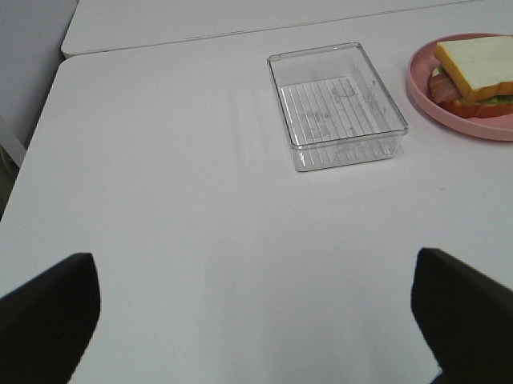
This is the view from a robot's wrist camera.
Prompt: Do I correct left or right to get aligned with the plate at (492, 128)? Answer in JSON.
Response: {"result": "right"}

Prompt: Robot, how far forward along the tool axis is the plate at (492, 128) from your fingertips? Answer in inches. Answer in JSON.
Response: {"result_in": 13.7}

